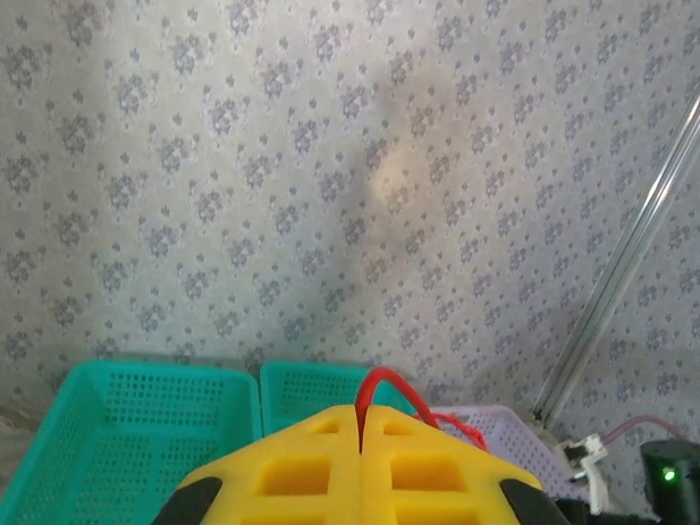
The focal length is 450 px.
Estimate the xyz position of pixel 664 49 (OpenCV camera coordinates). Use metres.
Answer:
(0.552, -0.375, 0.772)

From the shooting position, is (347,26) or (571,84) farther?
(571,84)

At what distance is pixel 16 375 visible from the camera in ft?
2.194

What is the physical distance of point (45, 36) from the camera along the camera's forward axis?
0.516m

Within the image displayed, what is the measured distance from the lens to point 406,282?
811mm

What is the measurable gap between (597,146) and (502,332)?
0.406m

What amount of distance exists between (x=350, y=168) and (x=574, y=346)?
2.257ft

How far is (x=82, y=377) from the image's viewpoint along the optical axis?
619 mm

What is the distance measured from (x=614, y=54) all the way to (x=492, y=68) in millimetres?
237

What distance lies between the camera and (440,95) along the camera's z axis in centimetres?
68.6

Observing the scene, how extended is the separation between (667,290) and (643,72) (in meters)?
0.412

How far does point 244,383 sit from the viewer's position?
702 mm

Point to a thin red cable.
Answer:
(381, 375)

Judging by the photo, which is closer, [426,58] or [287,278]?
[426,58]

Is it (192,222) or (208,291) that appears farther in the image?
(208,291)

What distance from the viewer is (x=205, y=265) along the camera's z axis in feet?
2.252

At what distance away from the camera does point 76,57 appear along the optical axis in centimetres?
53.3

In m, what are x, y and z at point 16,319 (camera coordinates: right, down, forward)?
(-0.479, 0.082, 0.636)
